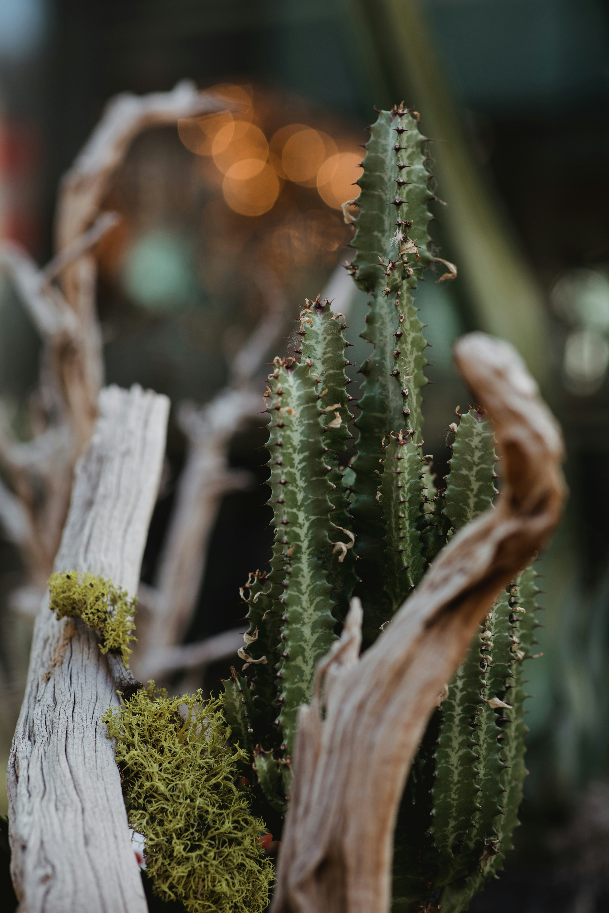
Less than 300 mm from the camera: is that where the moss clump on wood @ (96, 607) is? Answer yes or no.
no

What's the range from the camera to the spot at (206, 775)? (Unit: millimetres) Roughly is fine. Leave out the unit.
381

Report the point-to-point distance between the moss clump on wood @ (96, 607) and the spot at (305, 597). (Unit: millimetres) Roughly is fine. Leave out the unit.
101

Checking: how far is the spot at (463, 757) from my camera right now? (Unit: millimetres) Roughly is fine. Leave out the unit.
377

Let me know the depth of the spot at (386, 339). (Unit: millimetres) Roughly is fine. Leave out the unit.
389

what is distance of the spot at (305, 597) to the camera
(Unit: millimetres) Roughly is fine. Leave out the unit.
380

